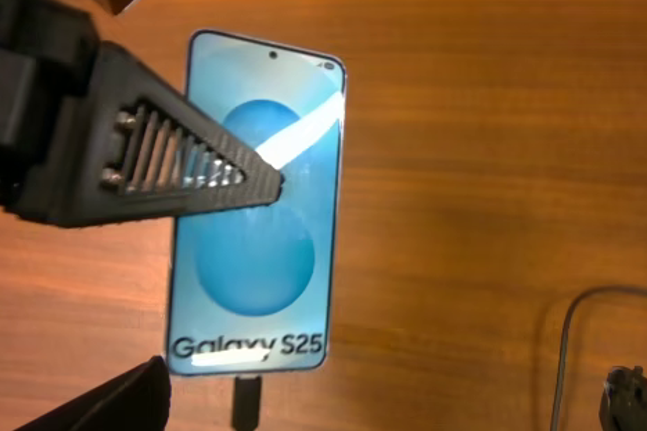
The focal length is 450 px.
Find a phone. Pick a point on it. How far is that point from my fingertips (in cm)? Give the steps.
Where the fingertips would meet: pixel (385, 387), depth ≈ 9.5 cm
Phone: pixel (250, 284), depth ≈ 19.7 cm
Ahead = object depth - fingertip depth = 19.7 - 9.5 = 10.2 cm
Right of the fingertips ≈ -6.0 cm
Down from the fingertips ≈ -0.7 cm
Total distance = sqrt(ahead^2 + right^2 + down^2) = sqrt(10.2^2 + (-6.0)^2 + (-0.7)^2) = 11.9 cm
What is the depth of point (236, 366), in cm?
19.4
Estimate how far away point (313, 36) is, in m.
0.49
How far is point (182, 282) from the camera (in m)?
0.18
